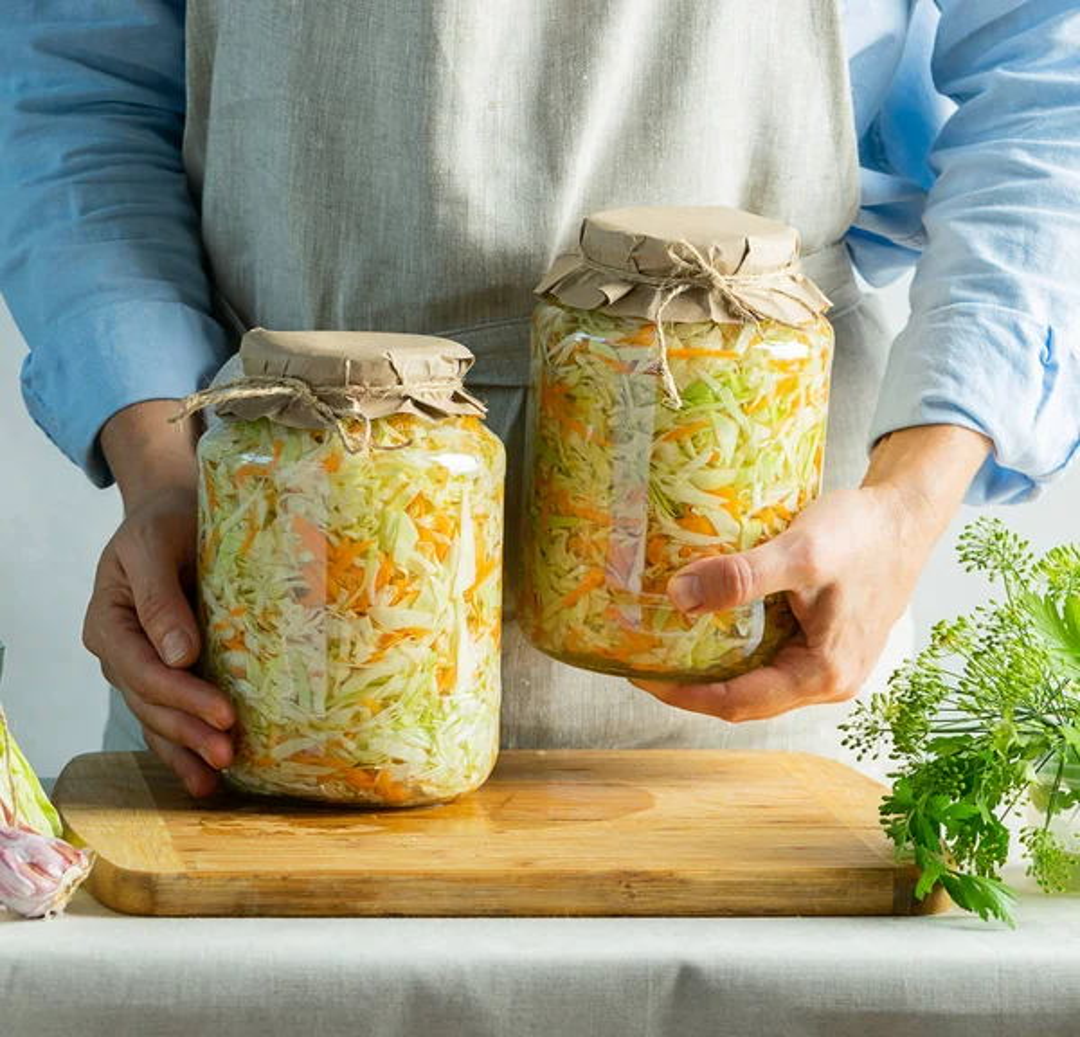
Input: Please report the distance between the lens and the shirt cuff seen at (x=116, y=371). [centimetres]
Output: 116.3
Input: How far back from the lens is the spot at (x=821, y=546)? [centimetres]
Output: 105.5
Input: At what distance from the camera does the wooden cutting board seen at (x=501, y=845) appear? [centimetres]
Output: 104.0
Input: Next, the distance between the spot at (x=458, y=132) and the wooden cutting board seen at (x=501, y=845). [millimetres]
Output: 304
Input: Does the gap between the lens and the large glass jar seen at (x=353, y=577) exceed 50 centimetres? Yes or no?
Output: yes
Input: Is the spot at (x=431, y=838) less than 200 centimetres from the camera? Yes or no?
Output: yes
